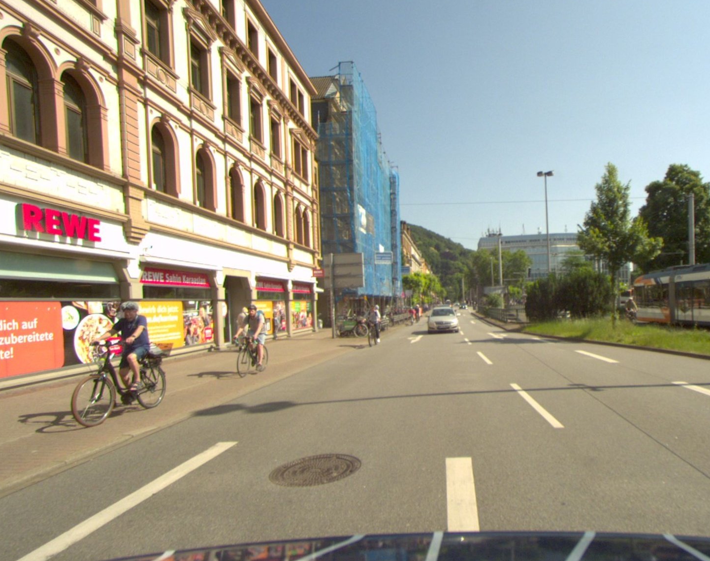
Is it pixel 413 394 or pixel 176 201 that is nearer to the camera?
pixel 413 394

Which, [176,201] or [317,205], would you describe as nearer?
[176,201]

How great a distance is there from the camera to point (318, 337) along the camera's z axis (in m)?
25.8

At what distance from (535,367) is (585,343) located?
22.9ft

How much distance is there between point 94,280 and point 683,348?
53.2 feet

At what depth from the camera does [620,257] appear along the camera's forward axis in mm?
17079

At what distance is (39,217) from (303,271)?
56.4 ft

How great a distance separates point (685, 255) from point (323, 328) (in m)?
36.1

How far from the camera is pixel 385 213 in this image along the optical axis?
48.1m

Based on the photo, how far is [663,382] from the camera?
782cm

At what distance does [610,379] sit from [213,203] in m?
15.0

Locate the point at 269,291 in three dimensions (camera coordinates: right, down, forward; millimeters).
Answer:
(-3896, 618, 23240)

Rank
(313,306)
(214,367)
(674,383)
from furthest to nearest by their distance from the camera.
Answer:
(313,306) → (214,367) → (674,383)

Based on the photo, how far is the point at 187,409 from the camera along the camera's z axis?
28.6ft

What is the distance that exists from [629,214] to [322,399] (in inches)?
593

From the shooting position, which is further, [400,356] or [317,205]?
[317,205]

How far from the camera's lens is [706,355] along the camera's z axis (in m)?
10.3

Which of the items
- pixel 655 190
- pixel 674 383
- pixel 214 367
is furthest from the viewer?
pixel 655 190

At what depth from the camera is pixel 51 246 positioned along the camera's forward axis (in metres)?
11.4

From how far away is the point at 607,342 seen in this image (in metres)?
15.1

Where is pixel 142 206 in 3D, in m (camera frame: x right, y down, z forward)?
(-5.84, -2.06, 14.42)

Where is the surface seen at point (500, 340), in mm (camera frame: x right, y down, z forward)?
(6613, 2661, 19060)

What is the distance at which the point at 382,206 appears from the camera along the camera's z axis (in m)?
46.0
